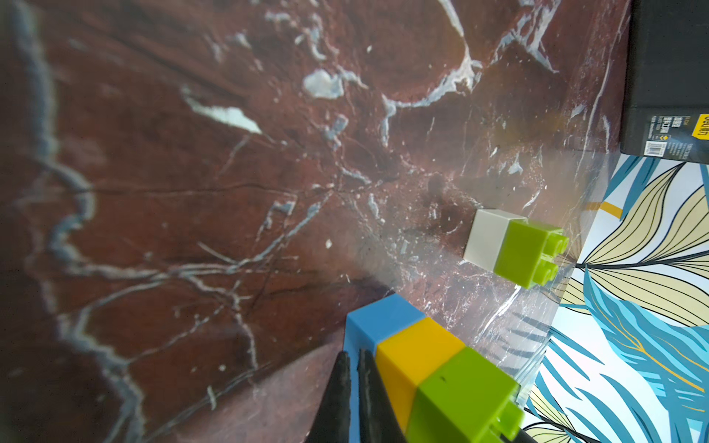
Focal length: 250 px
> Which way, and how far, should the hand shift sideways to be centered on the yellow brick @ (x=414, y=353), in cm?
Roughly 2.4 cm right.
> I'm the arm. In my wrist camera, how far is the yellow brick @ (x=414, y=353) above or below where I'm pointing, in cm?
About 0.2 cm up.
